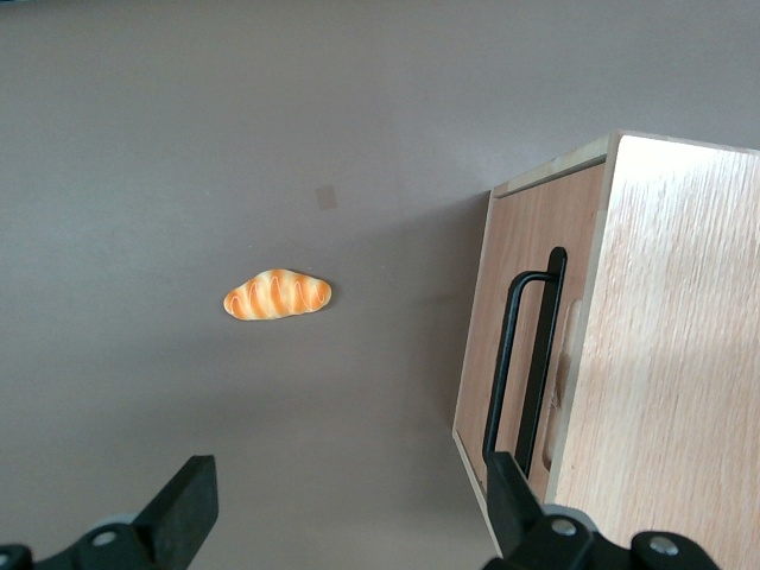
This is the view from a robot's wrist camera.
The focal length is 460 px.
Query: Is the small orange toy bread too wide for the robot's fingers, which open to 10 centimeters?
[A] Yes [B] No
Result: [B] No
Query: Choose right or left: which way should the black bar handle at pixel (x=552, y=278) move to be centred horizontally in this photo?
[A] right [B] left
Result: [B] left
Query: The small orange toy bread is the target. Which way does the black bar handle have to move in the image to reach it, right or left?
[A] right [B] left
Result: [B] left
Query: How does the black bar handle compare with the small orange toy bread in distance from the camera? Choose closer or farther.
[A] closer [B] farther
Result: [A] closer
